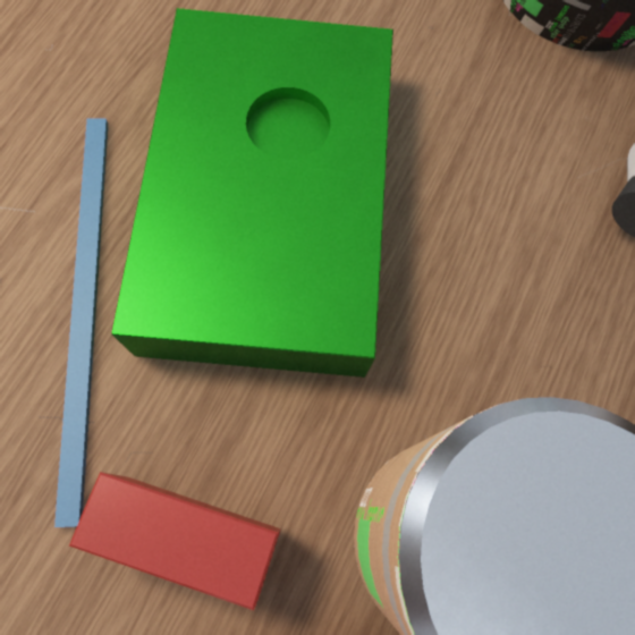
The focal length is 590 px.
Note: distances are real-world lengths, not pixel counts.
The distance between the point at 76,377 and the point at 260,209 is 10 cm.
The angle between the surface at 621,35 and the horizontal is 73°.
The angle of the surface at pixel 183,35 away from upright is 90°.
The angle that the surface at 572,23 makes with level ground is 74°.
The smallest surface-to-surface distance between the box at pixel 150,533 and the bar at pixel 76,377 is 1 cm.
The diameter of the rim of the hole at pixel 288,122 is 4 cm.
